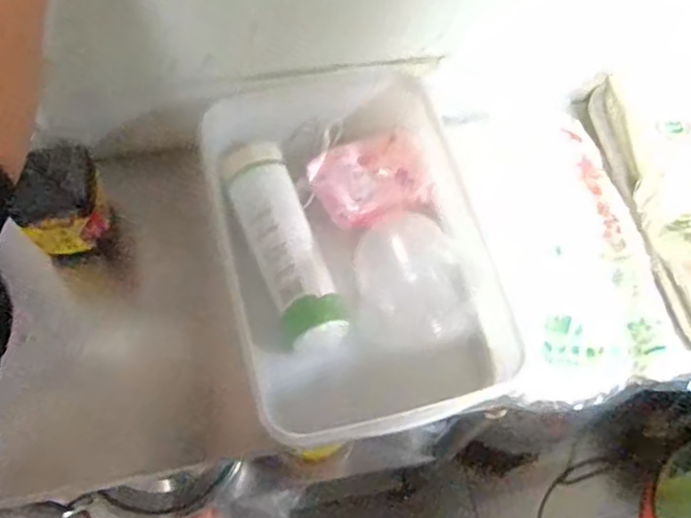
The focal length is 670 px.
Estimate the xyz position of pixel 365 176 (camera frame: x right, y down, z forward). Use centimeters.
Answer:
(2.3, -9.4, 75.9)

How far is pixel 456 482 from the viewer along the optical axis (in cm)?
137.1

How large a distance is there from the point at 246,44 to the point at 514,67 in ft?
1.063

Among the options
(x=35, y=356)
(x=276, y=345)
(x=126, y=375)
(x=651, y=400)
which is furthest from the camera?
(x=651, y=400)

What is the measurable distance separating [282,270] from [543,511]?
3.168 ft

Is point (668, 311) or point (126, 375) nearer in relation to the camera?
point (668, 311)

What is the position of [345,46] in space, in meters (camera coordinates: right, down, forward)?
(-0.001, -0.233, 0.728)

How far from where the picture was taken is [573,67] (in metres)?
0.817

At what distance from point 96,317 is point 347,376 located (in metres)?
0.443

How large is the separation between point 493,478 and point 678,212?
80.9 centimetres

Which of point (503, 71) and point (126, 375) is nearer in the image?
point (503, 71)

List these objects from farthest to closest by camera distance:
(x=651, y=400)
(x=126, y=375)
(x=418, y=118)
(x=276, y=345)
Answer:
(x=651, y=400), (x=126, y=375), (x=418, y=118), (x=276, y=345)

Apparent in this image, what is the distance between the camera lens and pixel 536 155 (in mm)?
797

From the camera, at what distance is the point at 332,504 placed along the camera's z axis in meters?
1.333

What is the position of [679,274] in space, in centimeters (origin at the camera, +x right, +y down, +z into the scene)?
(37.4, 1.7, 74.3)

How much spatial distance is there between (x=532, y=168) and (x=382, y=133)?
184 mm

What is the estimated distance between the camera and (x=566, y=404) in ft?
2.292

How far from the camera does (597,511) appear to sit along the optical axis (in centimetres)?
136.0

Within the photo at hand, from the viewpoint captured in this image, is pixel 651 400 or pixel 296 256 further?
pixel 651 400

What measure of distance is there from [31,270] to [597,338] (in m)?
0.691

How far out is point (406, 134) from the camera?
0.779m

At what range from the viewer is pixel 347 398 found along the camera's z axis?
712mm

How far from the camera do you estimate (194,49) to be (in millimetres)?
684
